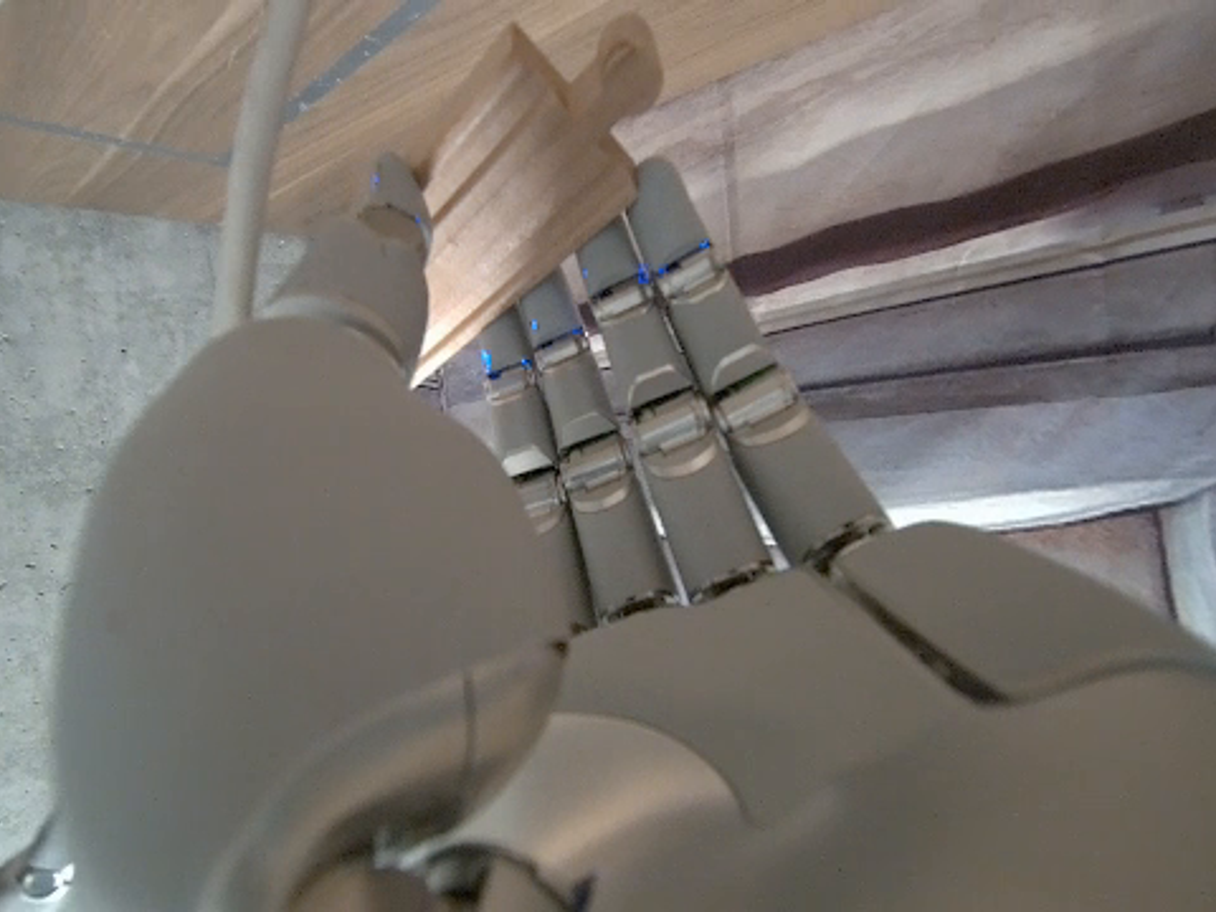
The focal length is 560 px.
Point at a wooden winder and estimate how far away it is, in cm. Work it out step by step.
Location: (513, 155)
Edges: (429, 174), (611, 218)
Size in pixels = √((611 - 429)² + (218 - 174)²) = 187 px
Real size ≈ 3.9 cm
Distance from the camera = focal length · real size / size in pixels = 560 · 3.9 / 187 = 11.7 cm
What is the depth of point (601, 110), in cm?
10.9
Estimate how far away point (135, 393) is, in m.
0.722
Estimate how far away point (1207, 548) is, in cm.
33.9
